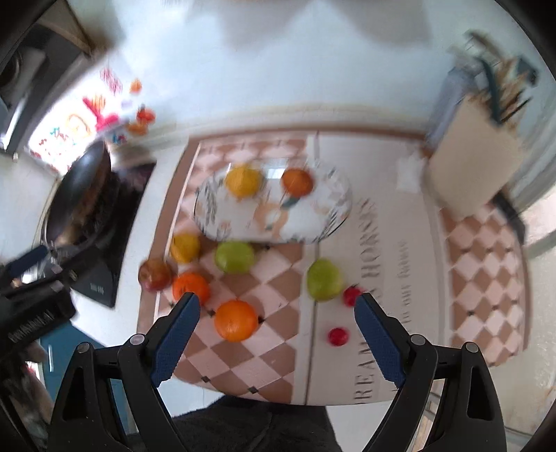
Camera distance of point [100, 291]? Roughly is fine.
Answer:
38 cm
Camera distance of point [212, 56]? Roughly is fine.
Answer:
30 cm
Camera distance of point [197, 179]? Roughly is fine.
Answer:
44 cm
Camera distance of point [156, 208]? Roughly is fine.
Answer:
44 cm
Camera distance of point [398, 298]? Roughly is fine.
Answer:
29 cm
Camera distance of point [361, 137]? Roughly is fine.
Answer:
42 cm
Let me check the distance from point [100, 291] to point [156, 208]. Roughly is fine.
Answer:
25 cm
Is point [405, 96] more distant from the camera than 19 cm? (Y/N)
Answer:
Y
